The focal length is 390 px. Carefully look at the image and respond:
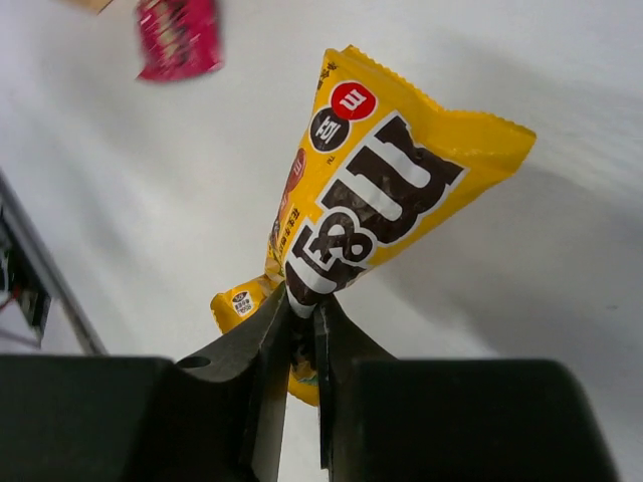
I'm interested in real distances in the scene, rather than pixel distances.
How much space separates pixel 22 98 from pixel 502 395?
69.4 cm

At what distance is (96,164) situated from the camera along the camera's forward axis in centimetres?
41.0

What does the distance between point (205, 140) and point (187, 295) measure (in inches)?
4.95

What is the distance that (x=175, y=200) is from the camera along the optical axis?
0.325 meters

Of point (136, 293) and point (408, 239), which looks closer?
point (408, 239)

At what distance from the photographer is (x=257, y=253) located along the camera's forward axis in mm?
269

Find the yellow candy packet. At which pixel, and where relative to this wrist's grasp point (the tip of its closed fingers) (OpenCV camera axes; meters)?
(402,191), offset (0.028, -0.032, -0.043)

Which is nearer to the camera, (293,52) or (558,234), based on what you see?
(558,234)

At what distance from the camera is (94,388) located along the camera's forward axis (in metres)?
0.032

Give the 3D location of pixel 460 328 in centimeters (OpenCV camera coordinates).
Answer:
(6.6, 3.9, 18.6)

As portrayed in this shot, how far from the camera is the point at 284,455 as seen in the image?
263 millimetres

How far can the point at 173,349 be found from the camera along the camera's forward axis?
0.340 m

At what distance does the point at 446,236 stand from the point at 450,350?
55 mm

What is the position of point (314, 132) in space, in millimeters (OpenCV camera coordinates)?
(-2, -34, 116)

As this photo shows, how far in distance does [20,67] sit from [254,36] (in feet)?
1.547

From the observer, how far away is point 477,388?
1.29 inches

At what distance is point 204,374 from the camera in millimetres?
65

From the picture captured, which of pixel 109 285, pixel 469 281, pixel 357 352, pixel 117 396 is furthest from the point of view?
pixel 109 285
